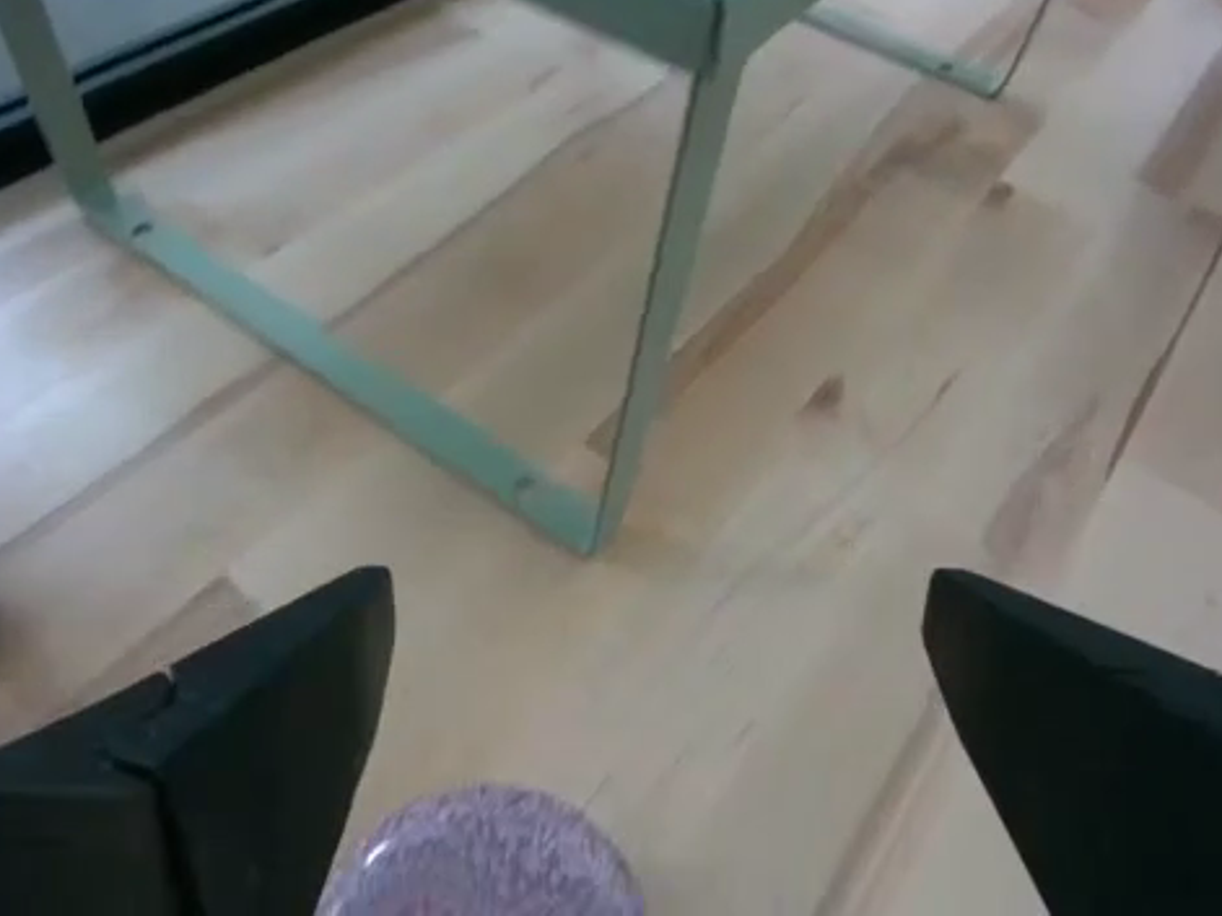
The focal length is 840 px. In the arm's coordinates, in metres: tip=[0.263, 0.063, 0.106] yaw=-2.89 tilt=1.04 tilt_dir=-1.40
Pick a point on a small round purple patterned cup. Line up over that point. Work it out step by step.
Small round purple patterned cup: pixel (491, 849)
Where the gripper would land: (586, 799)
Error right in the image ≈ -0.019 m
Error up in the image ≈ -0.012 m
Image right, in the arm's axes = (cos(yaw), sin(yaw)) = (cos(-2.89), sin(-2.89)) = (-0.969, -0.249)
Image up, in the arm's axes = (-sin(yaw), cos(yaw)) = (0.249, -0.969)
Move = error right × image right + error up × image up = -0.019 × (-0.969, -0.249) + (-0.012) × (0.249, -0.969) = (0.015, 0.016) m
New position = tip + move = (0.263, 0.063) + (0.015, 0.016) = (0.278, 0.079) m
Distance to move = √(0.015² + 0.016²) = 0.022 m
Lined up to begin with (within 0.02 m)? 0.022 ≥ 0.02, so no
